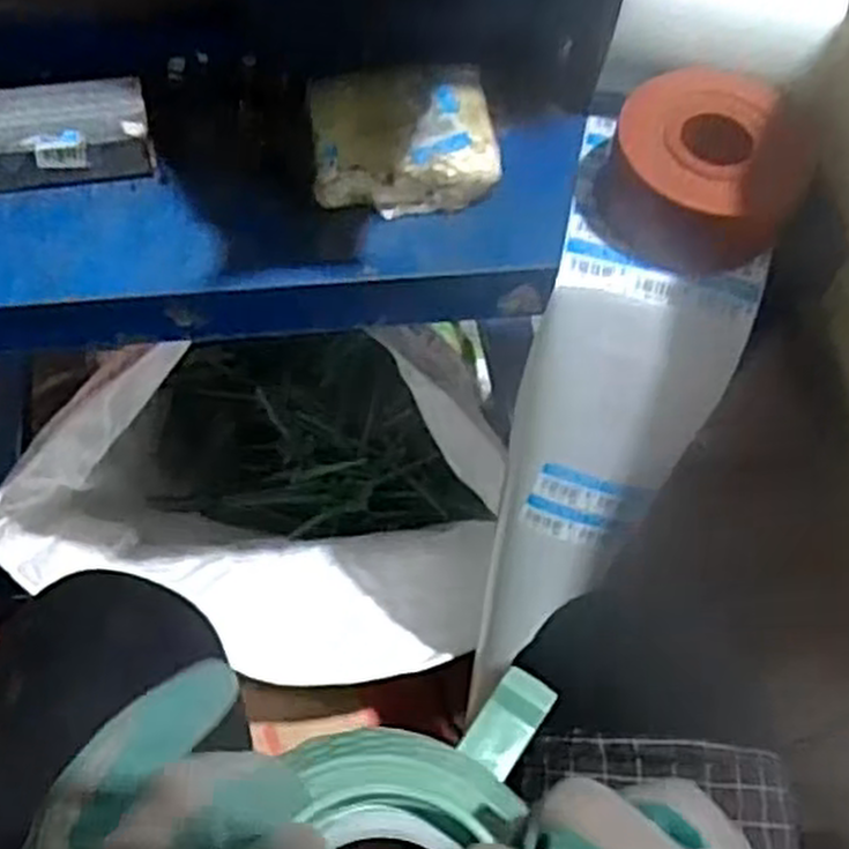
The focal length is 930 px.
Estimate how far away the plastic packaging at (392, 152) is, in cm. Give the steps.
Edge pixels: (312, 142), (498, 142)
Actual size ≈ 10.2 cm
Size in the image = 498 - 312 = 186 px
Depth = focal length · actual size / size in the image = 930 · 10.2 / 186 = 51.0 cm
